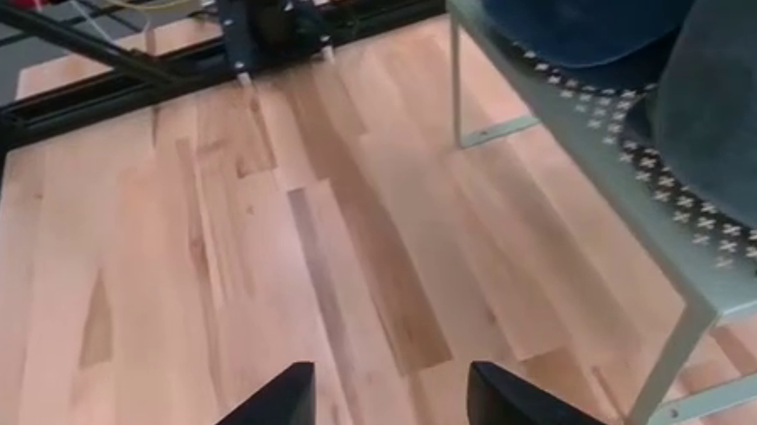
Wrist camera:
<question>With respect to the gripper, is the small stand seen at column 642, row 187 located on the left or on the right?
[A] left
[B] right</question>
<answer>[B]</answer>
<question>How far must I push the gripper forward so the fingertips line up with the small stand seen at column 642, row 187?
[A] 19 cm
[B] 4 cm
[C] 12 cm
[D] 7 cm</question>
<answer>[A]</answer>
